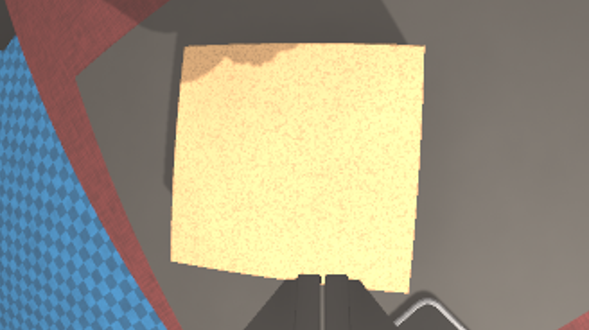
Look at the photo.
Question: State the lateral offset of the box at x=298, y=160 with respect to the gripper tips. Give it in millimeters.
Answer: Left: 12 mm.

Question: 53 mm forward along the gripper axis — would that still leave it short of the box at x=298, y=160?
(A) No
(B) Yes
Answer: (B)

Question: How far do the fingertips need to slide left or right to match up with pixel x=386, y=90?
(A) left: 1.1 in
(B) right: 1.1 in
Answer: (B)

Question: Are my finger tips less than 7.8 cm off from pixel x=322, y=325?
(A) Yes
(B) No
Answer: (B)

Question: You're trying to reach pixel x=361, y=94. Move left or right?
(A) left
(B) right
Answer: (B)

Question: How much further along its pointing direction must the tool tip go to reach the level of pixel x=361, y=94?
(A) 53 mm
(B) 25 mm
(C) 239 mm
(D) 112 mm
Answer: (D)

